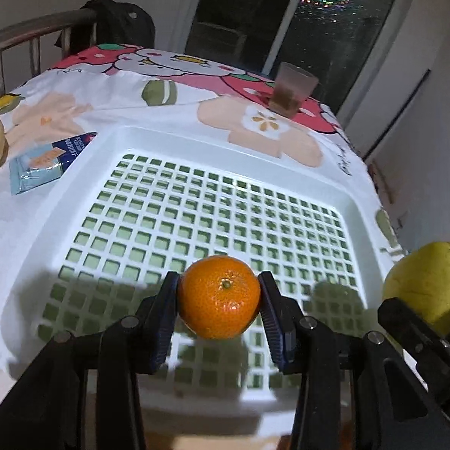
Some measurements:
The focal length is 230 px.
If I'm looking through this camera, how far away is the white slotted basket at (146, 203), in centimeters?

The white slotted basket at (146, 203) is at a depth of 19.6 cm.

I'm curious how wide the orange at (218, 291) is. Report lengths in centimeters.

The physical width of the orange at (218, 291) comes out to 3.7 cm.

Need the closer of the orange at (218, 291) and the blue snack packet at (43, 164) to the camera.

Of the blue snack packet at (43, 164) and the orange at (218, 291), the one nearer the lens is the orange.

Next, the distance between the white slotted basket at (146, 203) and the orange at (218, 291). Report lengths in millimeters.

From the white slotted basket at (146, 203) to the orange at (218, 291) it is 127 mm.

